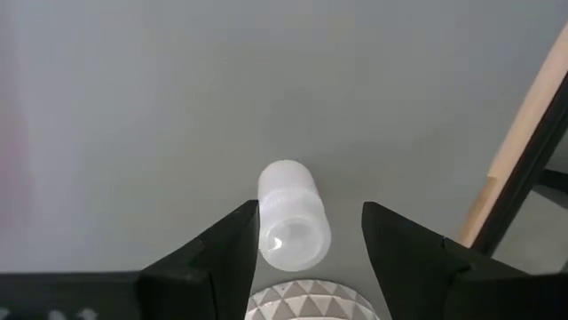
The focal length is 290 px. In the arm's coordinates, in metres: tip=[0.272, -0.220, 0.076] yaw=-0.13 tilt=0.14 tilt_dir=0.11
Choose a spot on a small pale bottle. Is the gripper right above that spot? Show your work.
Small pale bottle: at (288, 218)
Going straight down, the gripper lands at: (300, 186)
Gap right in the picture ≈ -0.008 m
Gap up in the picture ≈ -0.007 m
Picture right, in the arm's axes = (cos(yaw), sin(yaw)) = (cos(-0.13), sin(-0.13)) = (0.992, -0.130)
Picture up, in the arm's axes = (-sin(yaw), cos(yaw)) = (0.130, 0.992)
Move = gap right × picture right + gap up × picture up = -0.008 × (0.992, -0.130) + (-0.007) × (0.130, 0.992) = (-0.009, -0.006) m
Goal = tip + move = (0.272, -0.220) + (-0.009, -0.006) = (0.263, -0.226) m
Length of the move = √((-0.009)² + (-0.006)²) = 0.011 m
Lined up (within 0.02 m)? 0.011 < 0.02, so yes
